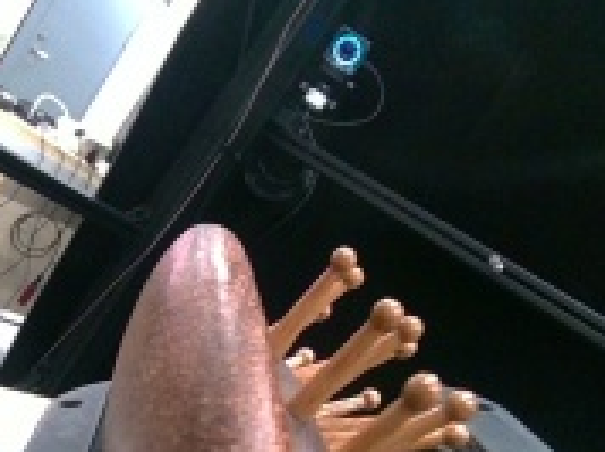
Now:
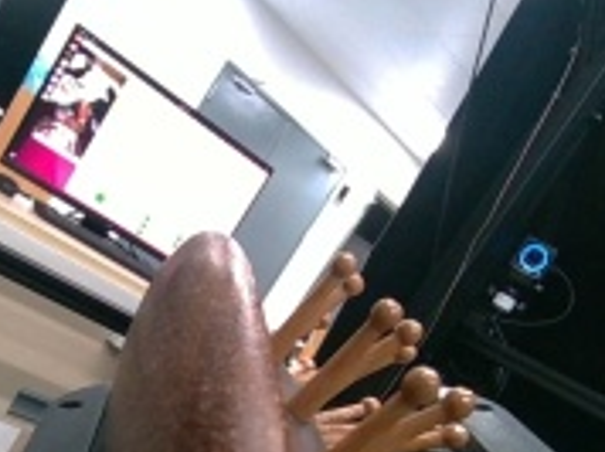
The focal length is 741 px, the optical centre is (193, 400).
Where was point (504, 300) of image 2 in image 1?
[316, 97]
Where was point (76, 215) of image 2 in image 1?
out of view
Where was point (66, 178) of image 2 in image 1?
out of view
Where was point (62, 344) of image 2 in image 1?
out of view
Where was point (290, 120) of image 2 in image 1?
out of view
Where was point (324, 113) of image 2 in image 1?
out of view
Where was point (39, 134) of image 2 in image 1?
out of view
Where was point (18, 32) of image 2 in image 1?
out of view
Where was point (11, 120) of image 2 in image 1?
out of view
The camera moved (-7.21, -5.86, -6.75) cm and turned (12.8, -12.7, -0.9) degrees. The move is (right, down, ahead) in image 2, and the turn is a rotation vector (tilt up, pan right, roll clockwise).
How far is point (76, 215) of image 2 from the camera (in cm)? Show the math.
Same point in image 1: out of view, so can't triangulate
Depth by eye ≈ 181.3 cm
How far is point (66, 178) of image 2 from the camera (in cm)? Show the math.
Same point in image 1: out of view, so can't triangulate
Depth by eye ≈ 176.7 cm
